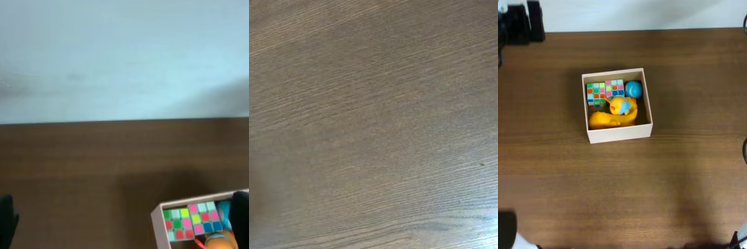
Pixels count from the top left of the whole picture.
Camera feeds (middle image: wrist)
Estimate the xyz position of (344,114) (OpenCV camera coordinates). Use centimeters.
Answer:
(-3.6, -1.3, 35.9)

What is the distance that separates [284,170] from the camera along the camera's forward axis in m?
0.37

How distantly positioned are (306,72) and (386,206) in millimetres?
191

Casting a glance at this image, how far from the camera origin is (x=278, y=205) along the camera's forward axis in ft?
1.23

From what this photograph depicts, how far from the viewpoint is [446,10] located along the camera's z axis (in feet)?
1.12

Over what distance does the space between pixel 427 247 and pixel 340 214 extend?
0.11 metres

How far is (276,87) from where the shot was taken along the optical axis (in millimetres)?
364

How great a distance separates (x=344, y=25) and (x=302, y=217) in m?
0.24

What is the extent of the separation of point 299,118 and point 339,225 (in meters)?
0.14

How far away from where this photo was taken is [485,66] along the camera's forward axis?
13.49 inches

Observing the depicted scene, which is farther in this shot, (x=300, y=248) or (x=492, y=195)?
(x=300, y=248)

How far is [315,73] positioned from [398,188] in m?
0.17

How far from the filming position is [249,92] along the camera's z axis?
36.7 cm

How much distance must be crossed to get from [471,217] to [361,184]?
135mm

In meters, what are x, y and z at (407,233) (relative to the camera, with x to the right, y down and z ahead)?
(0.041, 0.131, 0.362)

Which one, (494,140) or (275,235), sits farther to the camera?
(275,235)

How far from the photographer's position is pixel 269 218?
37.6 centimetres

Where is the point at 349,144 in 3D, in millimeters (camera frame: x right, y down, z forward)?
(-30, 25, 361)

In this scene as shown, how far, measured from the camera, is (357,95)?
357 mm

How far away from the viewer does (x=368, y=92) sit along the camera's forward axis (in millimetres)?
355

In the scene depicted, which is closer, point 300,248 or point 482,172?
point 482,172
